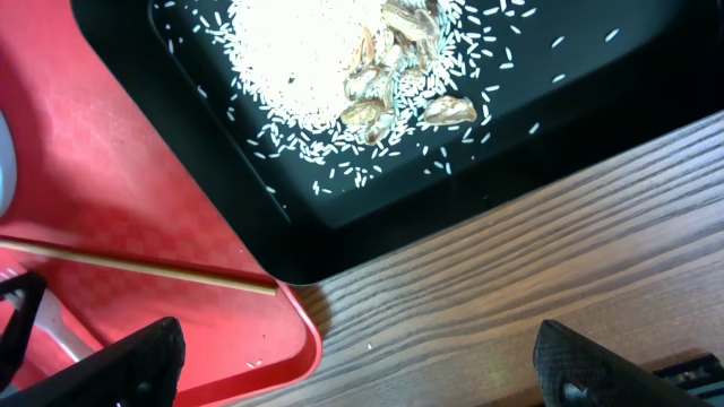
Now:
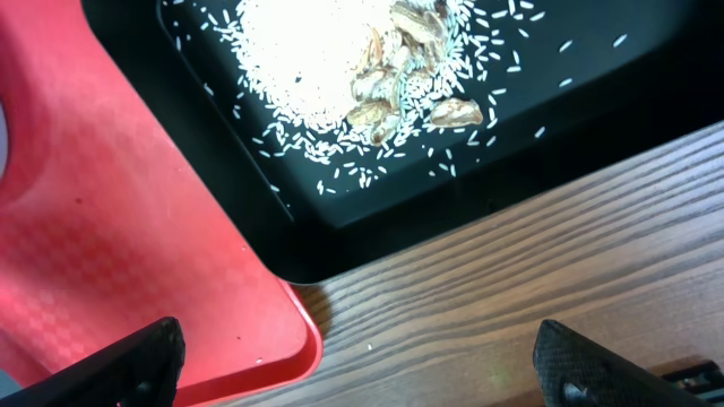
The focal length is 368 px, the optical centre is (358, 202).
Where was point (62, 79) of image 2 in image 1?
[56, 85]
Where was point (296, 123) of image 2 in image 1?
[291, 124]
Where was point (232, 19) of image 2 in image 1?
[224, 21]
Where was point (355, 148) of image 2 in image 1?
[350, 148]
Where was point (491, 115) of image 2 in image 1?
[485, 112]
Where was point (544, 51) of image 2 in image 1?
[536, 47]
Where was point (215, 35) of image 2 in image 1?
[207, 37]
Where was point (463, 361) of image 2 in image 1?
[463, 358]
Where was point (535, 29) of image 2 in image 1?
[527, 26]
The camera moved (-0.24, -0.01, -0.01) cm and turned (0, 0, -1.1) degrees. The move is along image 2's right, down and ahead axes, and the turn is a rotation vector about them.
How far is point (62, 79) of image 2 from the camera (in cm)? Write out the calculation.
Match in image 1: (56, 85)
Lens distortion: small
With the camera's turn undone = (56, 85) rotated by (0, 0, 1.1) degrees = (58, 79)
Parallax in x = 58 - 62 = -4 px, too small to triangulate
Depth by eye ≈ 21.9 cm
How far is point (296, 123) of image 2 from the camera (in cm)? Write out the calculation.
Match in image 1: (291, 124)
Lens distortion: small
With the camera's turn undone = (291, 124) rotated by (0, 0, 1.1) degrees = (293, 123)
Parallax in x = 293 - 296 = -3 px, too small to triangulate
Depth by eye ≈ 21.3 cm
